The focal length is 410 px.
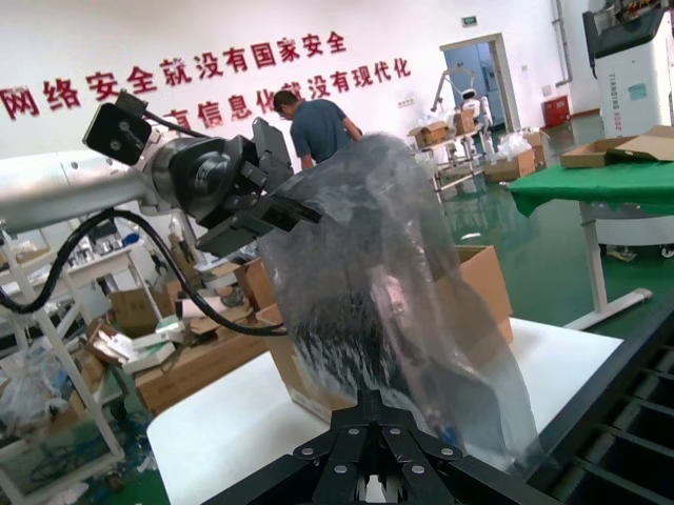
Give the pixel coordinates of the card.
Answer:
(341, 347)

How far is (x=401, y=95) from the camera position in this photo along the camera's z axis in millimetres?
5795

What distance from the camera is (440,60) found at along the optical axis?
5.97 metres

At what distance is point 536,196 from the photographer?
152.9 cm

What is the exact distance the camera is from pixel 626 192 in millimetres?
1168

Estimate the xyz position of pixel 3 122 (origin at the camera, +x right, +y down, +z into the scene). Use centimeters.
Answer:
(-326.4, -129.0, 396.7)

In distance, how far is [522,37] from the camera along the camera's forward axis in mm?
6284

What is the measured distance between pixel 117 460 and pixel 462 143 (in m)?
4.89

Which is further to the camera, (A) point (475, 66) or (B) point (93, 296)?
(A) point (475, 66)

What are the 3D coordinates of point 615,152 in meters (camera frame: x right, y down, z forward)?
(0.956, -0.357, 1.413)

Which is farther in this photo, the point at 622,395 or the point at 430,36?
the point at 430,36

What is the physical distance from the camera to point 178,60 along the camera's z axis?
459.3 centimetres

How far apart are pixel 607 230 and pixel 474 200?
7.788ft

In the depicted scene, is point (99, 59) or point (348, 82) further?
point (348, 82)

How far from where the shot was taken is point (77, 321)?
2.24 meters

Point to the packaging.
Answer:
(369, 254)

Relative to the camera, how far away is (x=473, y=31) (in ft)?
20.00

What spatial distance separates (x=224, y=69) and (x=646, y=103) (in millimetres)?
4250

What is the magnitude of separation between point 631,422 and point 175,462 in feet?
2.02
